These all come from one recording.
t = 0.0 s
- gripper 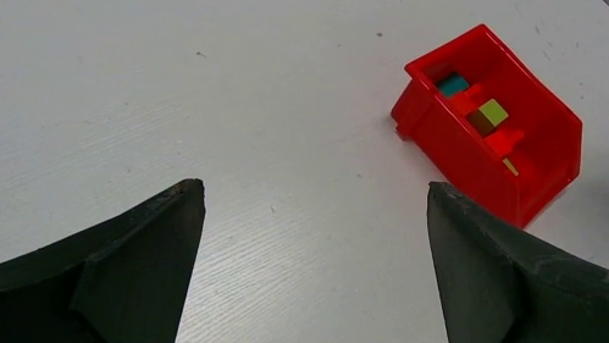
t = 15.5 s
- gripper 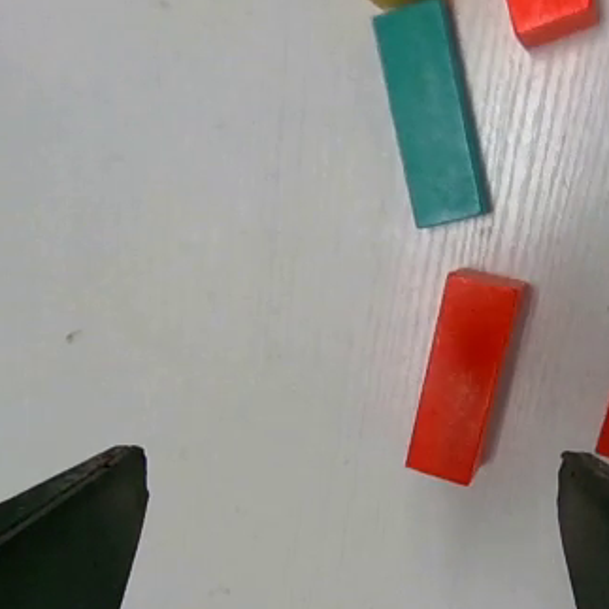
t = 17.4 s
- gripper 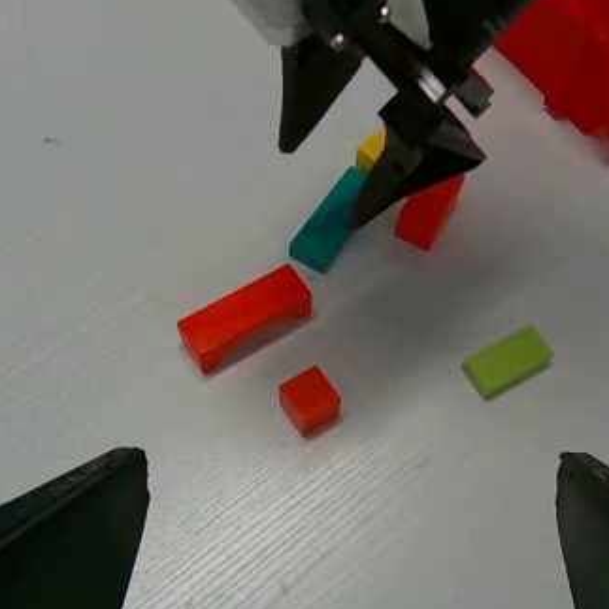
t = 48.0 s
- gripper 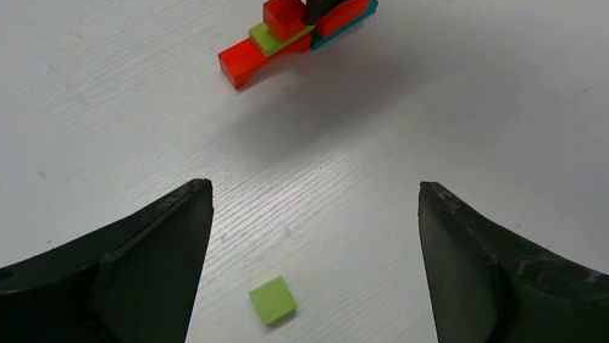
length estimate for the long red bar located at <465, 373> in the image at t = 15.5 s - 77mm.
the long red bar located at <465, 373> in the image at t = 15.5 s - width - 25mm.
